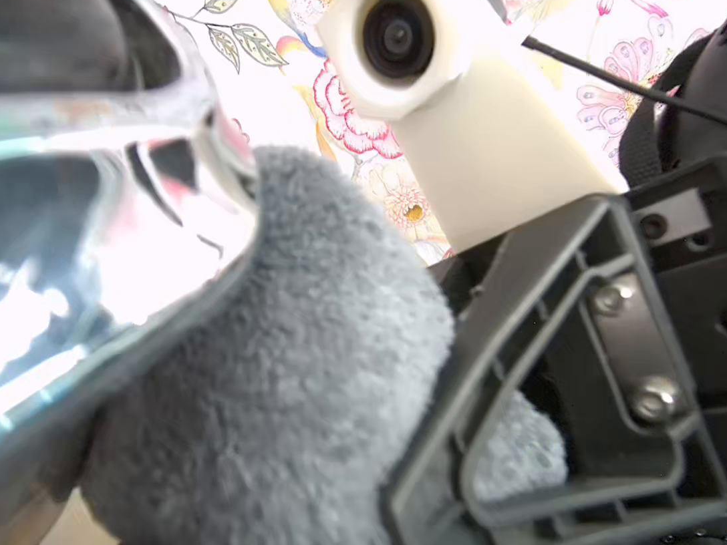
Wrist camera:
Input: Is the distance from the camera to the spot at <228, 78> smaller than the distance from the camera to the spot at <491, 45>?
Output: no
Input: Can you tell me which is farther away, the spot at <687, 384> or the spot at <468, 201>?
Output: the spot at <468, 201>
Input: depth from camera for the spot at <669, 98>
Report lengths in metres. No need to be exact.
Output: about 0.16 meters
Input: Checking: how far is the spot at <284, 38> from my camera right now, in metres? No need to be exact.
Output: about 0.59 meters
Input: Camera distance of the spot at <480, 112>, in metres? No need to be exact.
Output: about 0.11 meters
